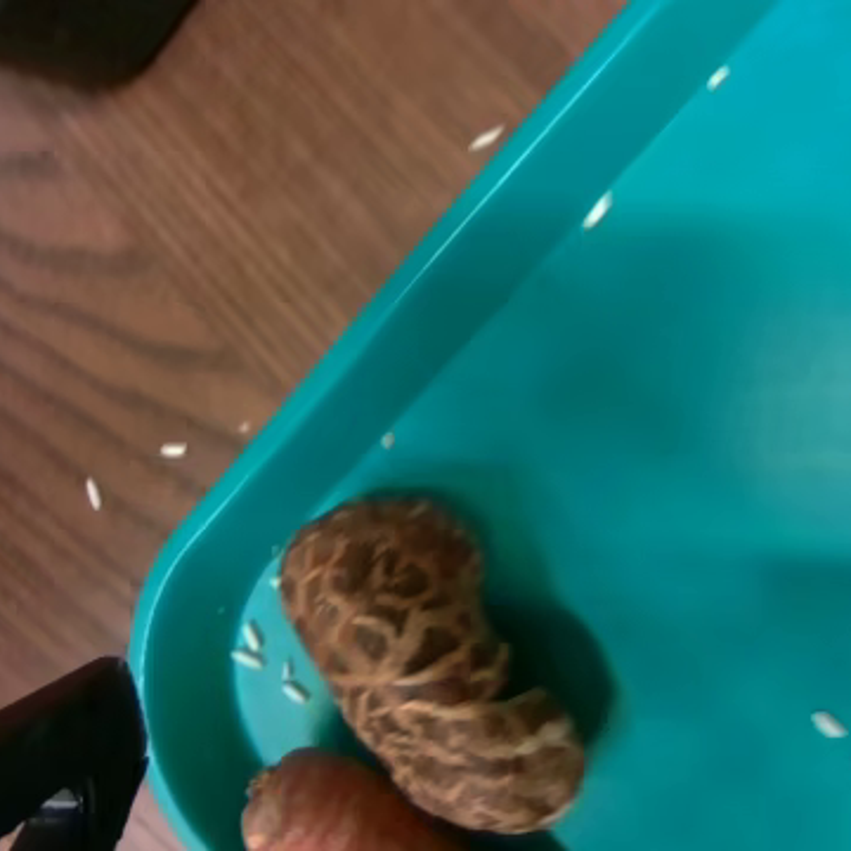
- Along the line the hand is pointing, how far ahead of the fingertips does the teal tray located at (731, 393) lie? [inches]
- ~2.4 in
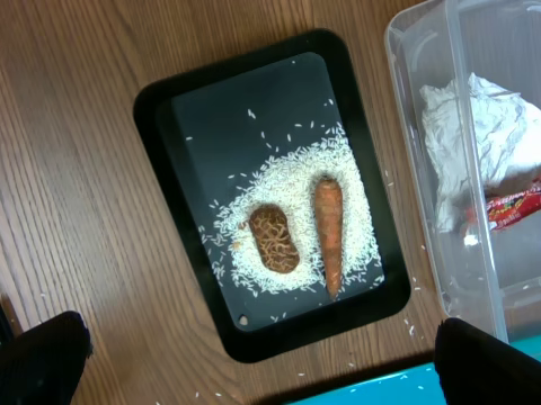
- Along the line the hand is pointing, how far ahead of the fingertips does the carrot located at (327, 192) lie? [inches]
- ~9.2 in
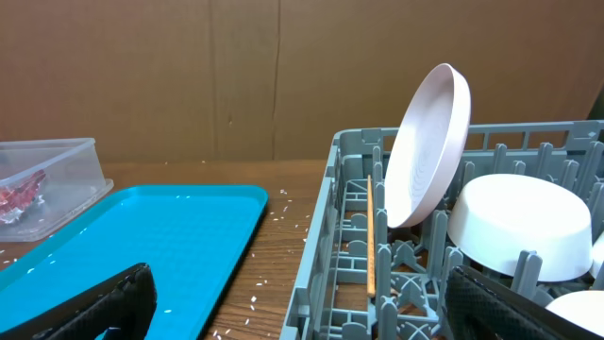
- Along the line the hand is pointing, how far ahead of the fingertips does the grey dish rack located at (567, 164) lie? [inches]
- ~9.7 in
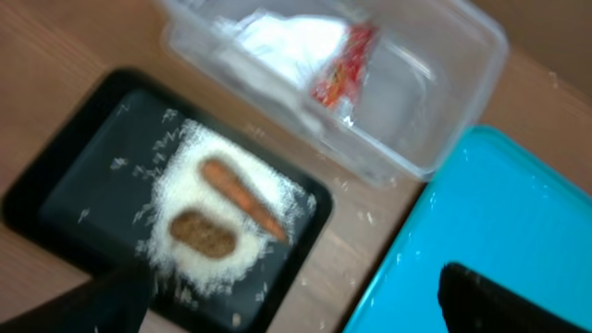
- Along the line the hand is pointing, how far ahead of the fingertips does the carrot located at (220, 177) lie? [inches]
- ~8.0 in
